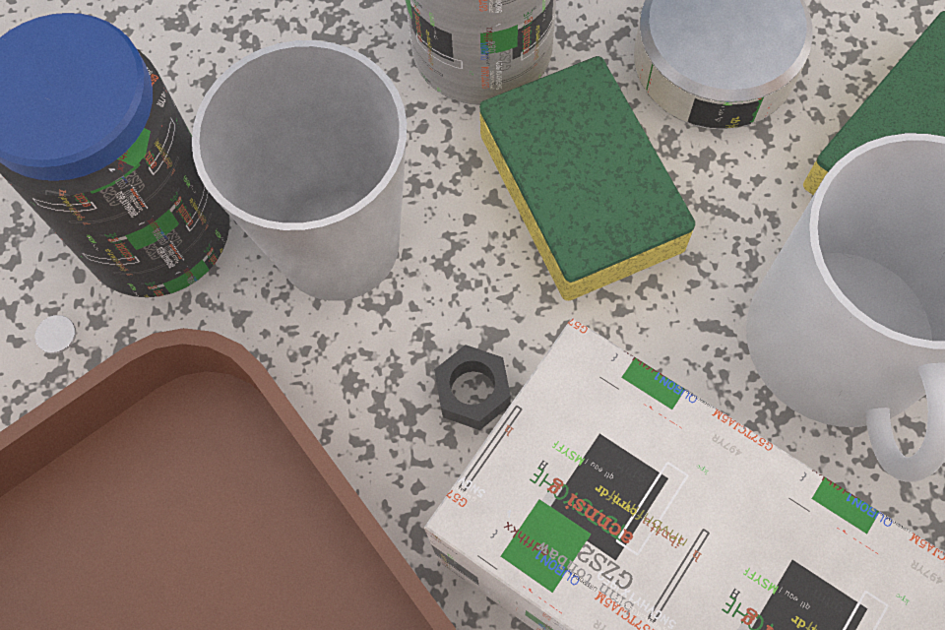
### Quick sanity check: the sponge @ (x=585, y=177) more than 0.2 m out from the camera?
Yes

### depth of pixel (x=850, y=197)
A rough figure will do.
0.47 m

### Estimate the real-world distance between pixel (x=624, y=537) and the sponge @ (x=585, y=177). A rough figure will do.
0.19 m

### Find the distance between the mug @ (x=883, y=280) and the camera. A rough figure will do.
0.52 m

